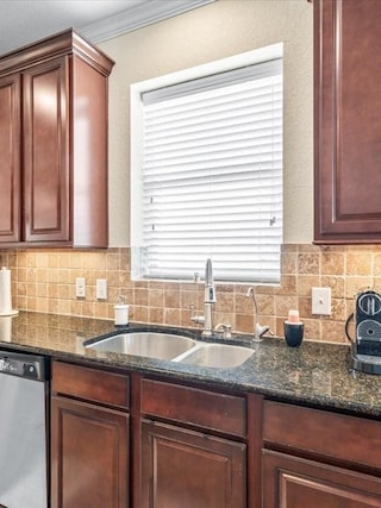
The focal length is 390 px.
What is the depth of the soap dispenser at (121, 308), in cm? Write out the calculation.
Opposite edges: (121, 294), (121, 326)
Actual size ≈ 18.4 cm
Size in pixels = 326 - 294 = 32 px
Depth = focal length · actual size / size in pixels = 390 · 18.4 / 32 = 224.2 cm
